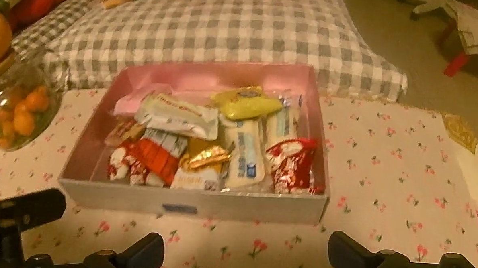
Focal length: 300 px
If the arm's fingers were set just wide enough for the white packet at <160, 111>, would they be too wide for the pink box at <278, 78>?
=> no
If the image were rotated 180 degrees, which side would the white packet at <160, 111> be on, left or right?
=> right
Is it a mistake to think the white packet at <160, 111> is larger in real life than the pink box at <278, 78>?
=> yes
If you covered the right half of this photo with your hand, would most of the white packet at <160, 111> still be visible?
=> yes
